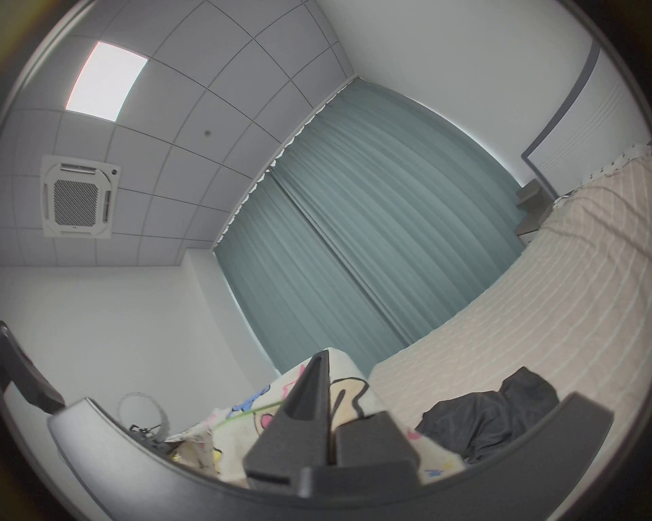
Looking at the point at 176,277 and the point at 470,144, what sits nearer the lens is the point at 470,144.
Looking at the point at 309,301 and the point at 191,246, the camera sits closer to the point at 309,301.
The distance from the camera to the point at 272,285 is two hundred five centimetres.
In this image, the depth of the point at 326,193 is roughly one hundred seventy-six centimetres.
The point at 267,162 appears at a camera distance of two hundred seven centimetres.
